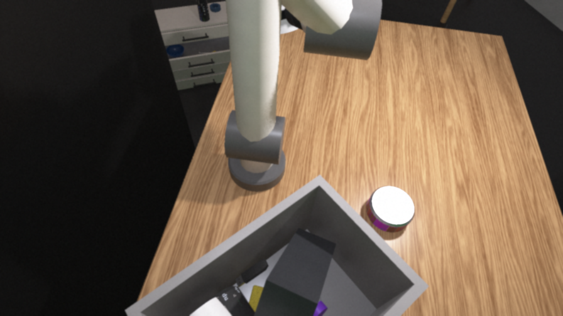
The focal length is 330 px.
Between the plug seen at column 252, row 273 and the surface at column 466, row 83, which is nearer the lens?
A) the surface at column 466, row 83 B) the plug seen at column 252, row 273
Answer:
B) the plug seen at column 252, row 273
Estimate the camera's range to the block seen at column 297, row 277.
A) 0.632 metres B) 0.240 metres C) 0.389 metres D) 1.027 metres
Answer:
C) 0.389 metres
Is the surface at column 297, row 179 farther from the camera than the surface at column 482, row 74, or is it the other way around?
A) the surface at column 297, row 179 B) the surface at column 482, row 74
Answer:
B) the surface at column 482, row 74
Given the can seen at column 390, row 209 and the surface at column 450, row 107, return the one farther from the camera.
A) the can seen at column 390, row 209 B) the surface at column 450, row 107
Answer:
B) the surface at column 450, row 107
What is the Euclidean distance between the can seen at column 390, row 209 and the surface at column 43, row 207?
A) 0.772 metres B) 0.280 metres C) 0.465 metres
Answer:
A) 0.772 metres
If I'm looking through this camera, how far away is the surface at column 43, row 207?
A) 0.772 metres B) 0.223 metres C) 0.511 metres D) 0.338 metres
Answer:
A) 0.772 metres
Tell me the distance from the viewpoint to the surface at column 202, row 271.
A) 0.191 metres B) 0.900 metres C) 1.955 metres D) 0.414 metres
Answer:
D) 0.414 metres
